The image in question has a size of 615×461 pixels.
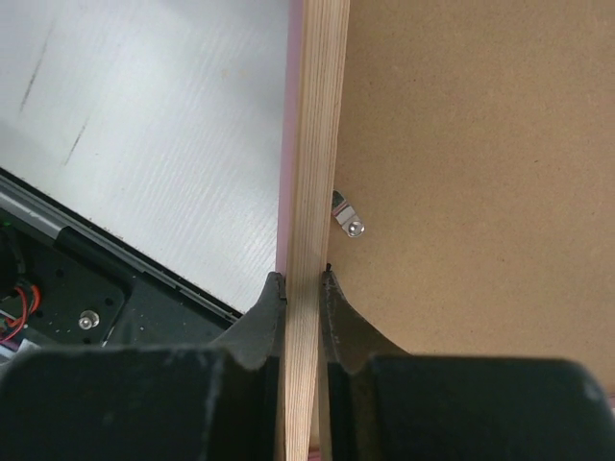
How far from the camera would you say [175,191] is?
25.2cm

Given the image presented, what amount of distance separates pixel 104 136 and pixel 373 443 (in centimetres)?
26.8

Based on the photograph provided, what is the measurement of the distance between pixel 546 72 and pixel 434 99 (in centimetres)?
5.8

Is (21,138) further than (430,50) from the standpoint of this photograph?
Yes

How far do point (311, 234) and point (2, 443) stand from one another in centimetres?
10.7

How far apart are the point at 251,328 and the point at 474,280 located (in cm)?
15.7

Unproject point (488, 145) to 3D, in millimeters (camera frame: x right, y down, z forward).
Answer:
(88, -46, 184)

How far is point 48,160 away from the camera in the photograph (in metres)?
0.249

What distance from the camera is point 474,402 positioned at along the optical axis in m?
0.031

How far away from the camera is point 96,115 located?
0.781ft

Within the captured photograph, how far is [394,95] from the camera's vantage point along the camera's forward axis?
6.65 inches

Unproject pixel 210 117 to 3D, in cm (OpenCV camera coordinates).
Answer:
(-6.4, -7.8, 23.7)

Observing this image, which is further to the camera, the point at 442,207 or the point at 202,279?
the point at 202,279

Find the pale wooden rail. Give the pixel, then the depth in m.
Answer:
[310,172], 0.127 m

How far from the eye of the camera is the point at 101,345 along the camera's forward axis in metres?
0.277

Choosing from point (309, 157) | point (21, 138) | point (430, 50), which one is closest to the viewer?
point (309, 157)

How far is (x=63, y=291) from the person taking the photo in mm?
264

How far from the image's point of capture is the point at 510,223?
7.85 inches

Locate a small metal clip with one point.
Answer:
(351, 221)

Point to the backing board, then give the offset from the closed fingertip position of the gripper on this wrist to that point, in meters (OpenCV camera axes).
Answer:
(471, 145), offset (0.080, -0.064, 0.033)
